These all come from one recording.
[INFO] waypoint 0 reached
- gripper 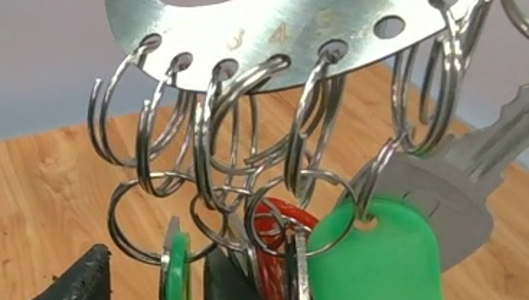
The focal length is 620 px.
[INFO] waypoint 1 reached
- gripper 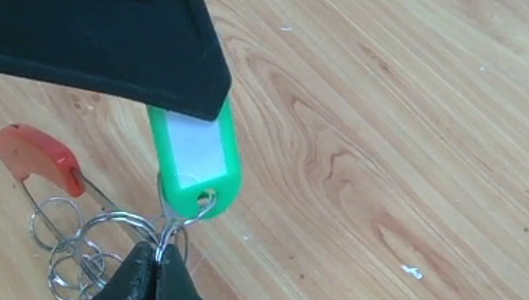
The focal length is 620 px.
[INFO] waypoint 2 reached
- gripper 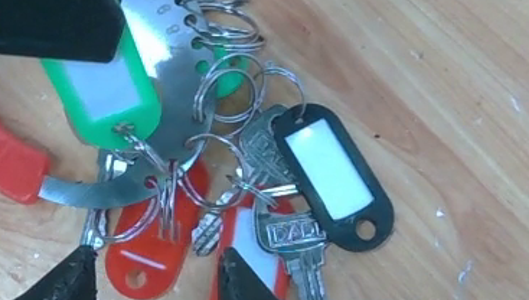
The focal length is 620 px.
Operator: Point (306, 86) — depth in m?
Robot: About 0.201 m.
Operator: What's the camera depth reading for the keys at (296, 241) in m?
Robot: About 0.186 m.
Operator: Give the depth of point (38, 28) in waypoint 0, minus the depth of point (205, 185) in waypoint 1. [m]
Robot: 0.598 m.
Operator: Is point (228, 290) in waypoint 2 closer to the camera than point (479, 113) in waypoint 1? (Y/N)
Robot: Y.
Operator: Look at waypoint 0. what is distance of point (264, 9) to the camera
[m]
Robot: About 0.096 m.
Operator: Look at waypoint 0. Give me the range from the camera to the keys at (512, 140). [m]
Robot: About 0.095 m.
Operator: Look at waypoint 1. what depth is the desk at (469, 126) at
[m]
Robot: About 0.375 m.
